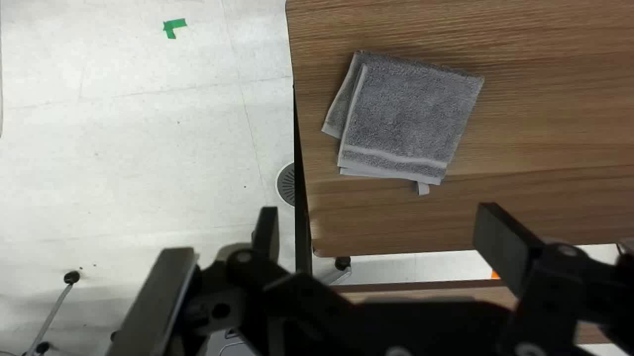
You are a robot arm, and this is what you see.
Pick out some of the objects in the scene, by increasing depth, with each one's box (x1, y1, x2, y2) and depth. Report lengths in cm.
1. gray towel: [323, 52, 483, 184]; 55.5 cm
2. green tape: [163, 18, 187, 39]; 117.3 cm
3. round metal floor drain: [276, 163, 295, 207]; 148.5 cm

